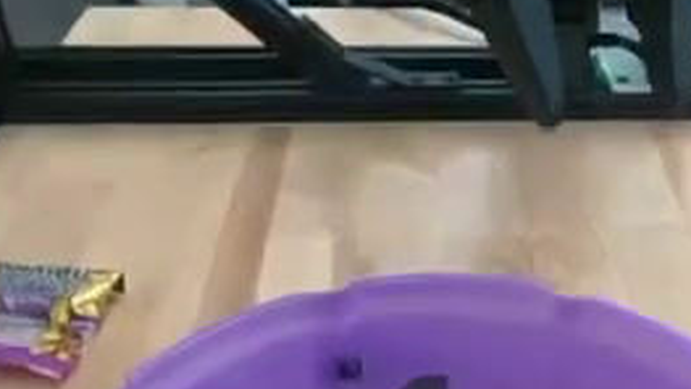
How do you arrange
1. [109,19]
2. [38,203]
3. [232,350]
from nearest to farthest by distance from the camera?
1. [232,350]
2. [38,203]
3. [109,19]

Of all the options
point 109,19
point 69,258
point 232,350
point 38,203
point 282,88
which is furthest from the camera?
point 109,19

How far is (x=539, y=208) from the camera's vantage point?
482 mm

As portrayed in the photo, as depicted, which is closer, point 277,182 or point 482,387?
point 482,387

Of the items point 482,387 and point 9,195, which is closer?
point 482,387

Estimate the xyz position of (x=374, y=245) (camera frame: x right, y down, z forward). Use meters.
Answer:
(0.017, 0.028, 0.465)

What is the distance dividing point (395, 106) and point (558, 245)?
6.51 inches

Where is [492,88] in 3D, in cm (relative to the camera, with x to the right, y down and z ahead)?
(9.9, -7.1, 56.7)

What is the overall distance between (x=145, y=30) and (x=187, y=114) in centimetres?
13.6

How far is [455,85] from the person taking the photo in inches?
22.10

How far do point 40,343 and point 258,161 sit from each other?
0.177 meters

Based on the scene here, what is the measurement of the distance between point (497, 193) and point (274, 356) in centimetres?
29.3

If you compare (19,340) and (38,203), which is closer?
(19,340)

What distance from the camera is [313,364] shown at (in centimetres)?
23.4

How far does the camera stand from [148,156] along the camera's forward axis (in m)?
0.555

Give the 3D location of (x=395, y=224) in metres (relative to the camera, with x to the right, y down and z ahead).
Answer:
(0.029, 0.017, 0.480)

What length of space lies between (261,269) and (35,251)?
12.0 centimetres

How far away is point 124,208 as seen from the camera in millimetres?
510

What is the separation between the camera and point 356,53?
0.572 meters

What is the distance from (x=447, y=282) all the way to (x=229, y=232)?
27.1 centimetres

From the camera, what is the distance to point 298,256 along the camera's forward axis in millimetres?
462

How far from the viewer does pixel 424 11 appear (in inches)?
27.53

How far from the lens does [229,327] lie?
0.223m
